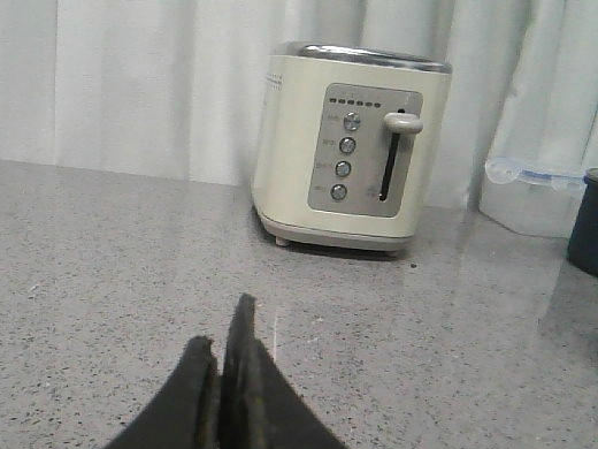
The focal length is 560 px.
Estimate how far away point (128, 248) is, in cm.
48.6
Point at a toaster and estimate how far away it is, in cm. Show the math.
Pixel: (351, 120)
Edge pixels: (335, 245), (362, 50)
Size in pixels = sqrt((362 - 335)**2 + (245 - 50)**2) = 197 px
Physical size ~ 16.6 cm
Distance from the camera = focal length * physical size / size in pixels = 560 * 16.6 / 197 = 47.2 cm
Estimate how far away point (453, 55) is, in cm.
71.9
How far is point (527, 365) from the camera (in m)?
0.360
